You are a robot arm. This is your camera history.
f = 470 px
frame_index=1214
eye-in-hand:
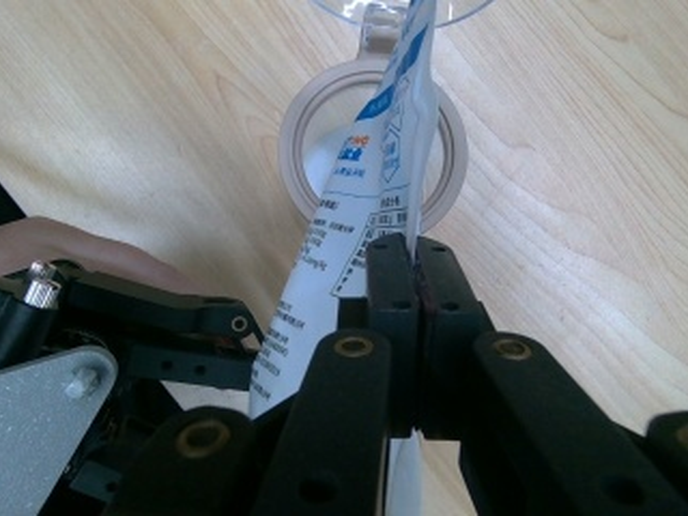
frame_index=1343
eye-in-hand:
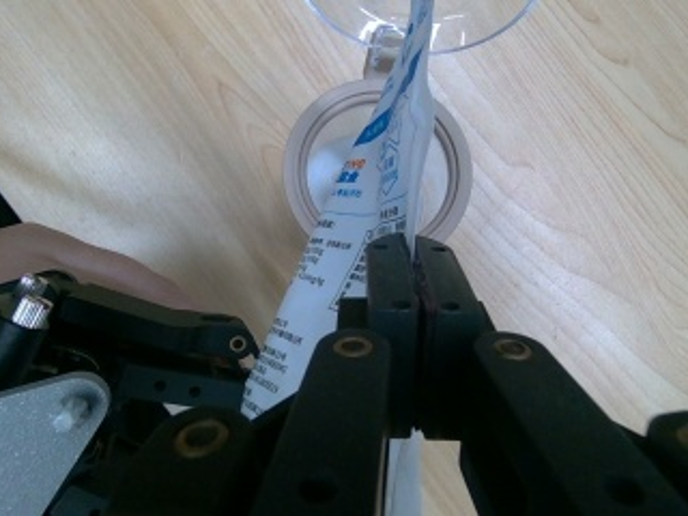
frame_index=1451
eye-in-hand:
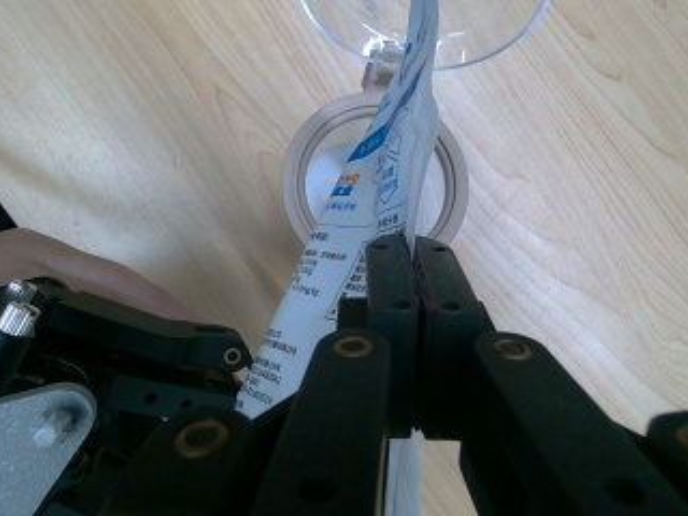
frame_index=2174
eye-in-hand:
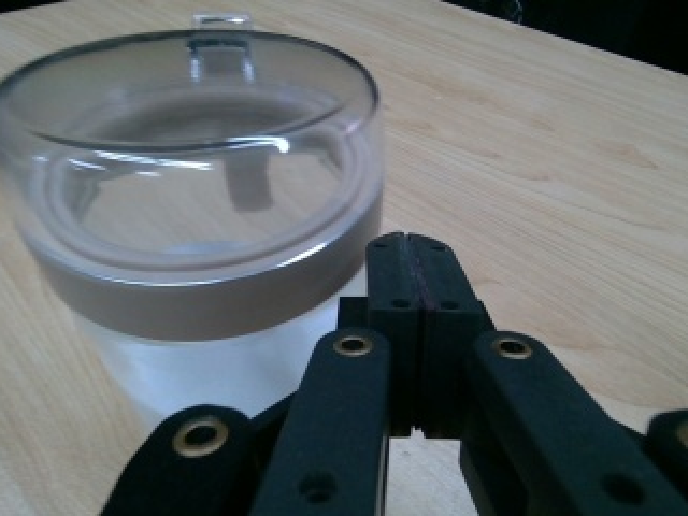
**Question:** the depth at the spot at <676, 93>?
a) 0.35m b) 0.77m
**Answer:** a

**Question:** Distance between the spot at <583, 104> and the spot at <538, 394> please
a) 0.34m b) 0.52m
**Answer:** a

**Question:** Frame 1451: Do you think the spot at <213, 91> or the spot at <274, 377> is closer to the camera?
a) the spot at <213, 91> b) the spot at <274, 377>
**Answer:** b

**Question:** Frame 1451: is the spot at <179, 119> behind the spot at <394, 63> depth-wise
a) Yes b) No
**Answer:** a

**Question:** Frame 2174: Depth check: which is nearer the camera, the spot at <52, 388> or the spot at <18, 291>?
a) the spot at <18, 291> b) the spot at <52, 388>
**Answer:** b

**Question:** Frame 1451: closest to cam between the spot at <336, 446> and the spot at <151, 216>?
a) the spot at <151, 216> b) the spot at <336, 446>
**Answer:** b

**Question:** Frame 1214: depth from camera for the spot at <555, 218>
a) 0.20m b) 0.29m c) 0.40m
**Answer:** b

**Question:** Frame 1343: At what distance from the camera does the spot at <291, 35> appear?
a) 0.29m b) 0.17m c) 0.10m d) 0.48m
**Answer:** a

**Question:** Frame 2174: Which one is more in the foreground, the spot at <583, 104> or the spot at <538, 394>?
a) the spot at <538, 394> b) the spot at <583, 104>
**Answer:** a

